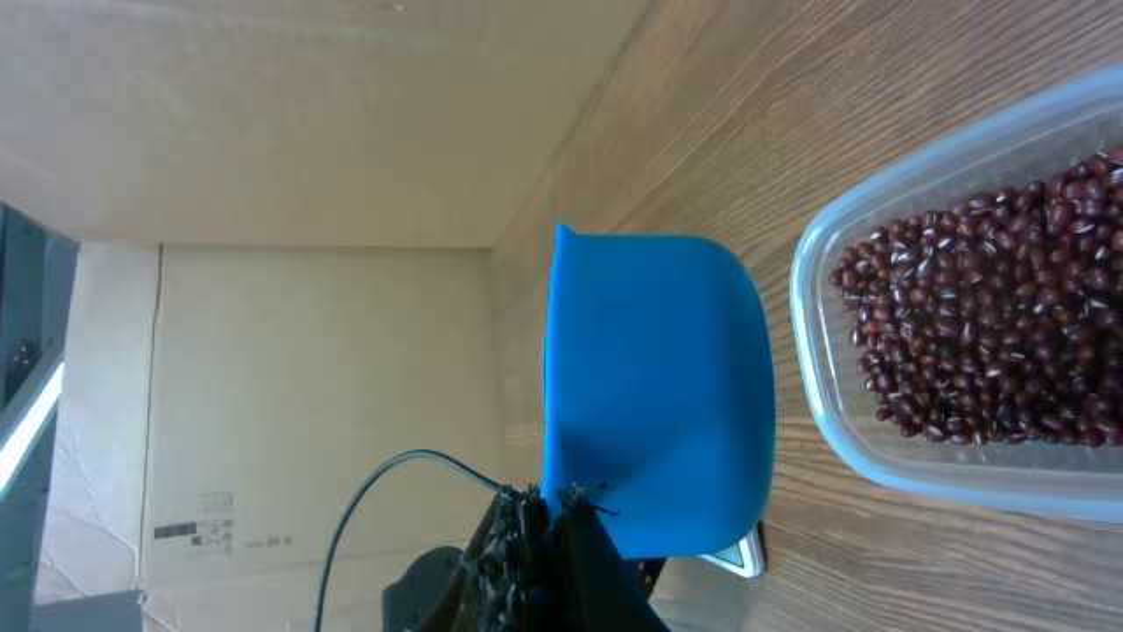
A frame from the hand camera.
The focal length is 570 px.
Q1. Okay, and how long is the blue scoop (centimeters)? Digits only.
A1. 6.3

